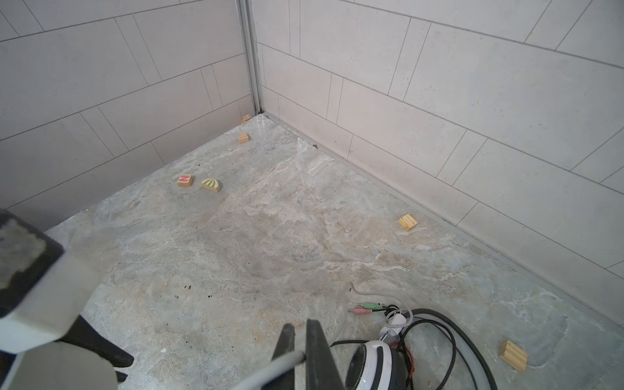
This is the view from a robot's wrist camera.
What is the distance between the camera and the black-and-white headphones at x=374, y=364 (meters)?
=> 0.294 meters
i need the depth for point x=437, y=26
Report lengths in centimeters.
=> 37.5 centimeters
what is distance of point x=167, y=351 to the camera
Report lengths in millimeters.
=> 376 millimeters
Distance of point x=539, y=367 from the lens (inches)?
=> 14.5 inches
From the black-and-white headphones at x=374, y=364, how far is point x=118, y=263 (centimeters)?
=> 52.6 centimeters
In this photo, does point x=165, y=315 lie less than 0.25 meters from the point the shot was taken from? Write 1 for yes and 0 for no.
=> 0
